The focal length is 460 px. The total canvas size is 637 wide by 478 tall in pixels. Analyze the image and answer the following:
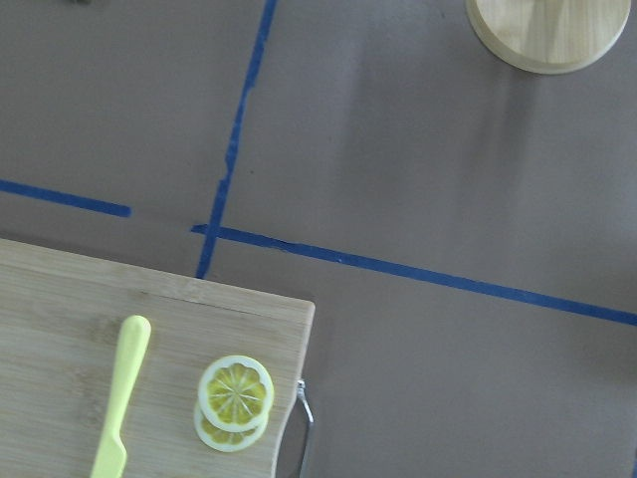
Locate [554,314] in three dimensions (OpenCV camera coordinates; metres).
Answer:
(0.204, 0.066, 0.398)

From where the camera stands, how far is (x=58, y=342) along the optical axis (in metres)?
0.371

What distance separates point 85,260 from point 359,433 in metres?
0.269

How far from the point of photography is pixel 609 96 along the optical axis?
1.366 feet

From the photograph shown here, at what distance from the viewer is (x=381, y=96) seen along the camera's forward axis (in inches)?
16.20

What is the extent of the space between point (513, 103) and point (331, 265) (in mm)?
219

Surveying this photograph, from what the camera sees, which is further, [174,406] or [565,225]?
[565,225]

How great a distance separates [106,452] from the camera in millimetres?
358

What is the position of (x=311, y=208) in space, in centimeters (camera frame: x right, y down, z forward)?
(-0.8, -2.5, 40.1)

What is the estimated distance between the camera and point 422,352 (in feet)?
1.290

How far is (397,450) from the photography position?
1.266 ft

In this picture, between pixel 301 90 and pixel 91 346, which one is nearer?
pixel 91 346

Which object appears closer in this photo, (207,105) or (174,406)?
(174,406)

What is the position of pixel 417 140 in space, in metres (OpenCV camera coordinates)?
(0.087, -0.086, 0.409)

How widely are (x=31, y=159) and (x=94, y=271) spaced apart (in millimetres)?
119

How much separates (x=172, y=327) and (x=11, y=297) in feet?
0.438

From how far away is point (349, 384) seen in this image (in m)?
0.389

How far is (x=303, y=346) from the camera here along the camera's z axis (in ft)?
1.243

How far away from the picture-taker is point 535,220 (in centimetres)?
40.5

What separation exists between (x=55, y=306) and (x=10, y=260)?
0.054 meters

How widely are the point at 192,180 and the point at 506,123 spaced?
28.3cm
